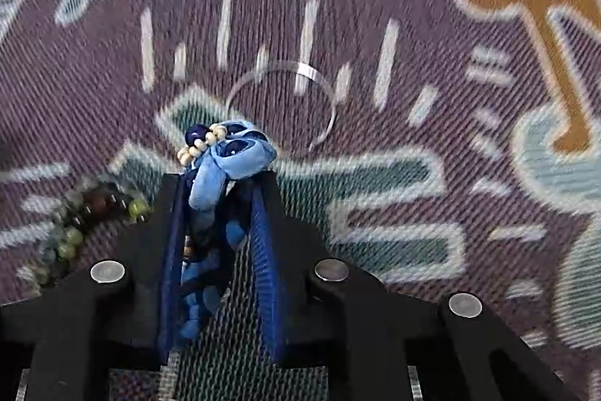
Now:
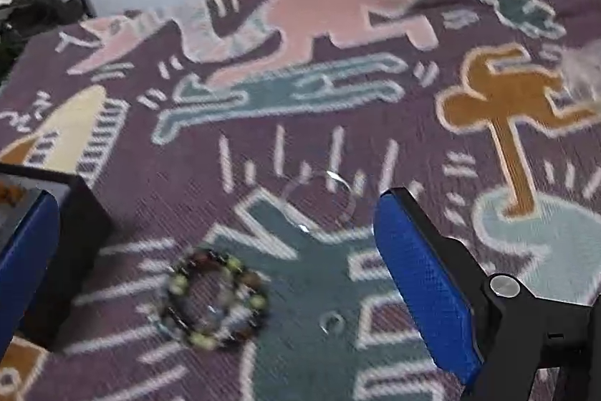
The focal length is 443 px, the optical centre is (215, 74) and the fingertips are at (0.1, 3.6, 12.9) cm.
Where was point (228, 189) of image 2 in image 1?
[148, 86]
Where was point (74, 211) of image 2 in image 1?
out of view
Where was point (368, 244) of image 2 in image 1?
[358, 183]
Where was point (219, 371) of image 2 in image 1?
[130, 382]
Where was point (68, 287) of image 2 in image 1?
out of view
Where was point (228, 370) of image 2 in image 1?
[143, 383]
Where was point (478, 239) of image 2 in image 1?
[518, 183]
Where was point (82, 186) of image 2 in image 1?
out of view
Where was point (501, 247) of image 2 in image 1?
[550, 198]
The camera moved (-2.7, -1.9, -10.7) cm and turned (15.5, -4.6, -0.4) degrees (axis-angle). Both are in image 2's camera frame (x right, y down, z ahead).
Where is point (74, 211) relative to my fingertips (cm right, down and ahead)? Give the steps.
Match in image 1: out of view, so can't triangulate
Estimated depth ≈ 27.8 cm
Right of the camera ≈ -9.5 cm
Down from the camera ≈ 9.2 cm
Offset = (right, down, depth) − fingertips = (-9.5, 9.2, 27.8) − (0.1, 3.6, 12.9) = (-9.6, 5.6, 14.9) cm
Between the fingers? no
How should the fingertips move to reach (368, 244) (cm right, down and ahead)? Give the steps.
Match in image 1: (358, 183)
Lens distortion: too large to triangulate
Estimated depth ≈ 25.2 cm
Right of the camera ≈ 9.6 cm
Down from the camera ≈ 10.6 cm
Offset = (right, down, depth) − fingertips = (9.6, 10.6, 25.2) − (0.1, 3.6, 12.9) = (9.5, 7.0, 12.3) cm
Between the fingers? no
